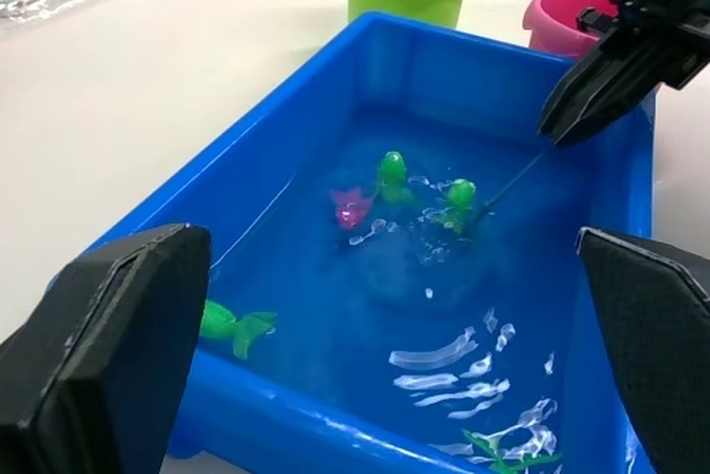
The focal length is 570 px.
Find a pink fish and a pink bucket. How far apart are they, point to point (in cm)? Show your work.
Pink fish: pixel (354, 206), depth: about 31.3 cm
Pink bucket: pixel (550, 19), depth: about 35.2 cm
Gap in the image plane: about 17.0 cm
Depth gap = 35.2 - 31.3 = 3.9 cm
Distance = sqrt(gap in the image plane^2 + depth gap^2) = sqrt(17.0^2 + 3.9^2) = 17.4 cm
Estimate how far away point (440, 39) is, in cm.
36.7
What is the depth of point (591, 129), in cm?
28.3
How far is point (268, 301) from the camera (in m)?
0.258
